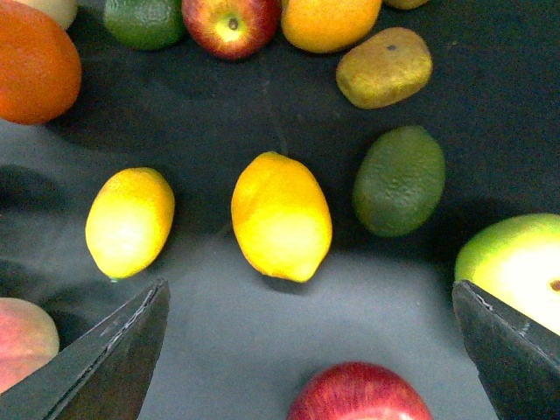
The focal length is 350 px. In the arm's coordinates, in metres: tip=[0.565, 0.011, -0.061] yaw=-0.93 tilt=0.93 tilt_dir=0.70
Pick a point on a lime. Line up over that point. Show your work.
Lime: at (400, 179)
Spot straight below the gripper: (306, 333)
Error right in the image ≈ 0.060 m
Error up in the image ≈ 0.087 m
Image right, in the arm's axes = (cos(yaw), sin(yaw)) = (cos(-0.93), sin(-0.93)) = (0.598, -0.802)
Image up, in the arm's axes = (-sin(yaw), cos(yaw)) = (0.802, 0.598)
Move = error right × image right + error up × image up = 0.060 × (0.598, -0.802) + 0.087 × (0.802, 0.598) = (0.106, 0.004) m
Goal = tip + move = (0.565, 0.011) + (0.106, 0.004) = (0.671, 0.015) m
Distance to move = √(0.106² + 0.004²) = 0.106 m
Lined up before the move (within 0.02 m)? 0.106 ≥ 0.02, so no
